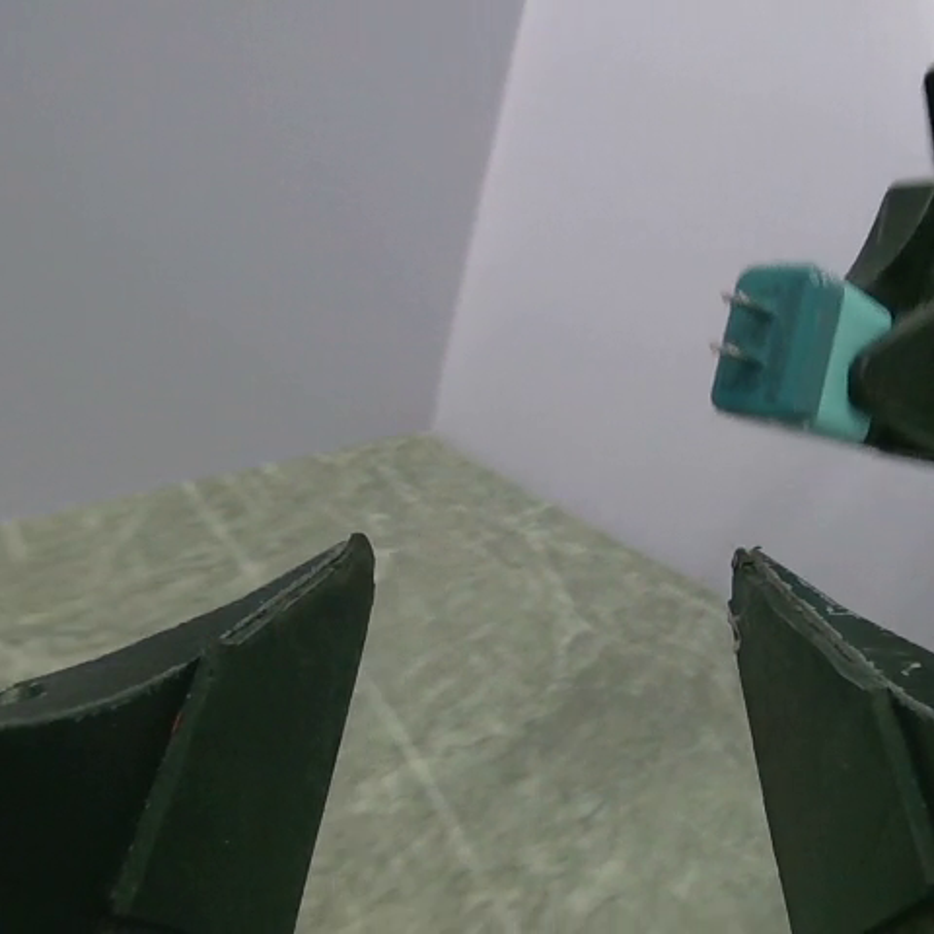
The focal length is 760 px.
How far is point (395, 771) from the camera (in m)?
0.489
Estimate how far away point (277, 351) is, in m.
0.765
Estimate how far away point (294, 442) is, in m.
0.837
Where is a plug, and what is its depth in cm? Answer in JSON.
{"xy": [798, 347], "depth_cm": 19.2}
